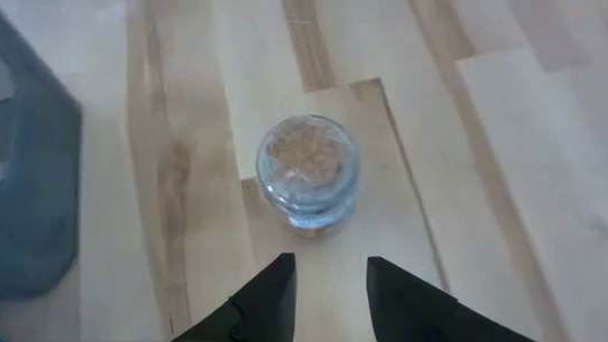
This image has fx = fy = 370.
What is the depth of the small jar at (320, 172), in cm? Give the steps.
True size ≈ 3.7 cm
Edges: (257, 172), (358, 172)
Size in pixels = 358 − 257 = 101 px
Depth = focal length × true size ÷ size in pixels = 370 × 3.7 ÷ 101 = 13.6 cm
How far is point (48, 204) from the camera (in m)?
0.169
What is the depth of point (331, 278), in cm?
17.4
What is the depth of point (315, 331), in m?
0.167
